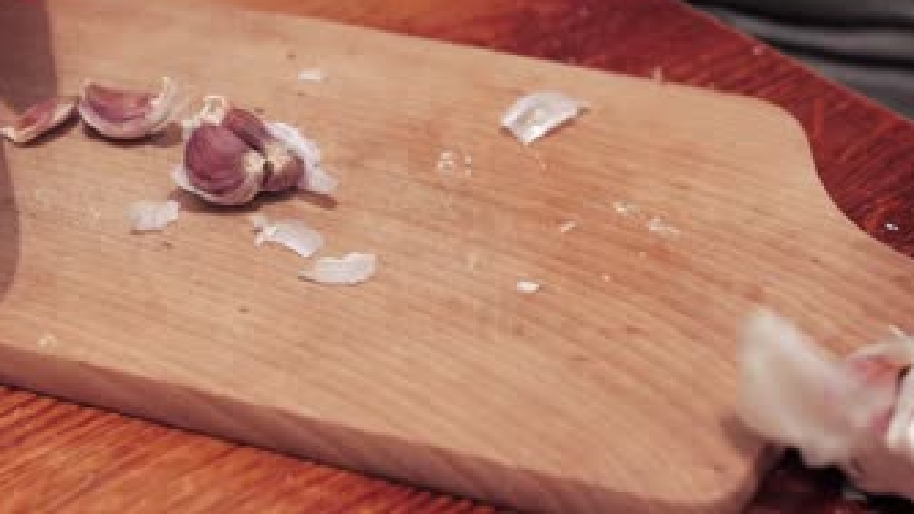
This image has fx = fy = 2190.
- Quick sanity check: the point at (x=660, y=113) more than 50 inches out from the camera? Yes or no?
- No.
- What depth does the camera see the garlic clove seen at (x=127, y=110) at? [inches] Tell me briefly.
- Close to 27.0 inches.
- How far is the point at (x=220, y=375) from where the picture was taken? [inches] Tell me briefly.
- 23.8 inches from the camera.
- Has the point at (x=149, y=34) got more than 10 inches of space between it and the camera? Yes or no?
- Yes.
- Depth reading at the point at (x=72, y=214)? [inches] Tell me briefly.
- Depth: 26.0 inches.
